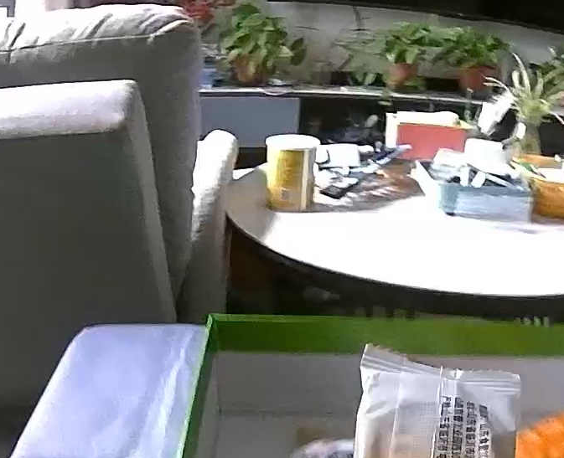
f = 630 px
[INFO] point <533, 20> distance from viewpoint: 249.3 cm
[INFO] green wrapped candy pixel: Can't see any green wrapped candy
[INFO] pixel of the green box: <421, 331>
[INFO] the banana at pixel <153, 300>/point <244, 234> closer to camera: Not in the image
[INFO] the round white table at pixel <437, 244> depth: 92.0 cm
